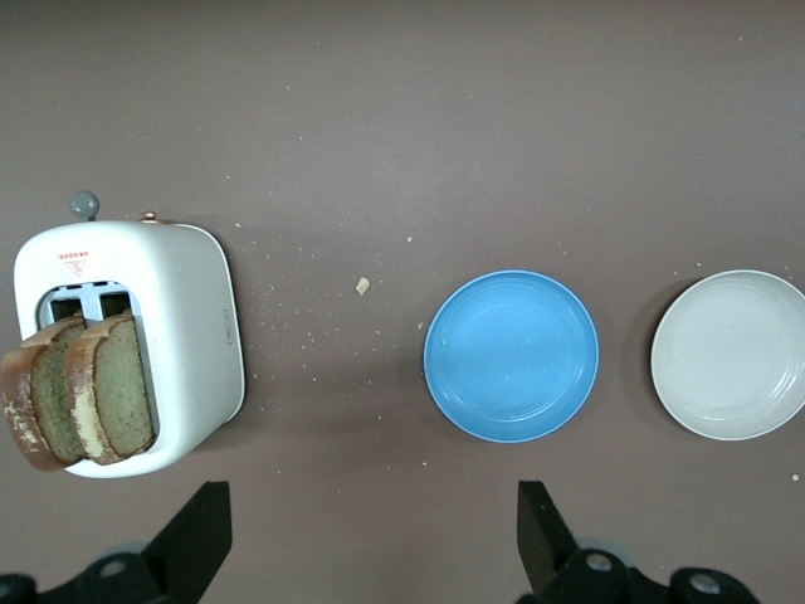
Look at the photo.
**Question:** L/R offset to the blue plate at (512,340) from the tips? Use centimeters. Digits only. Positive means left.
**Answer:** -13.2

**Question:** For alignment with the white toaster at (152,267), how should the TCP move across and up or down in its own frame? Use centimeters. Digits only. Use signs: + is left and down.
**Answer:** [20.1, -7.4]

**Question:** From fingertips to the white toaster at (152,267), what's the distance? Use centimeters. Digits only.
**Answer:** 32.6

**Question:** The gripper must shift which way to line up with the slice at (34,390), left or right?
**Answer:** left

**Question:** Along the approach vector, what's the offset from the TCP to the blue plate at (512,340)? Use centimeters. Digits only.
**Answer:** 39.9

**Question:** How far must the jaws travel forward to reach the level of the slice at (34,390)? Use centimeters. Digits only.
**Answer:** 17.8

